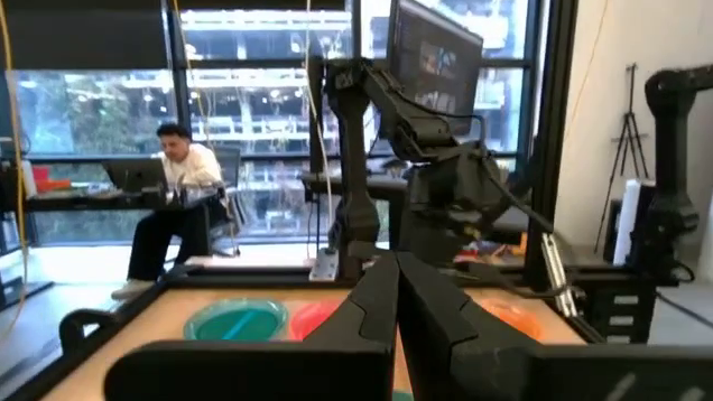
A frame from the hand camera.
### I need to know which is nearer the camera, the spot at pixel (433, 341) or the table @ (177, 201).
The spot at pixel (433, 341)

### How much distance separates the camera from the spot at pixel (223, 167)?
9.2 ft

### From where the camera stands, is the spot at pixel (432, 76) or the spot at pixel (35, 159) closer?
The spot at pixel (432, 76)

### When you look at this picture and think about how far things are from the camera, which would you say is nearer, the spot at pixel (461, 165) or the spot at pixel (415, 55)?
The spot at pixel (461, 165)

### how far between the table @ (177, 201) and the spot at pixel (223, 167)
2.9 ft

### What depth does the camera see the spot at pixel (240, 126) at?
10.5 ft

